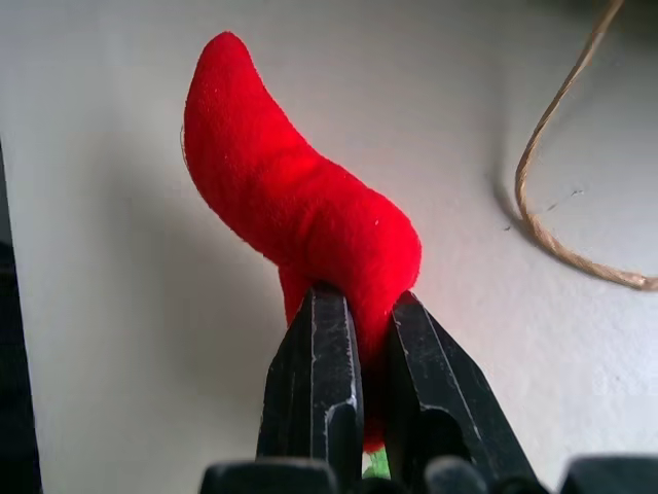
Distance of pixel [235, 469] from camera < 9.6 centimeters? Reply YES or NO.

YES

Work out how far the spot at [299, 207] is from the camera's viewpoint. Report lengths in cm. Answer in a sentence.

The estimated depth of the spot at [299, 207] from the camera is 8.7 centimeters.

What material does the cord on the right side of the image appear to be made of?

The cord appears to be made of a twisted natural fibre, such as jute or twine.

Does pixel [538, 382] appear deeper in the image than pixel [342, 268]? Reply YES or NO.

YES

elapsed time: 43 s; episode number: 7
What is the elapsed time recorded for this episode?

The recorded elapsed time is 43 seconds.

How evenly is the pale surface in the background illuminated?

The illumination is uneven, with soft shadows and darker areas visible across the pale surface.

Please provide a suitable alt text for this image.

A dark gripper holds a soft, curved red object above a pale surface, with a length of brown cord at the right.

Camera-to-pixel [574, 281] range? Report lengths in cm. Tell me briefly.

The distance from the camera to pixel [574, 281] is 11.8 centimeters.

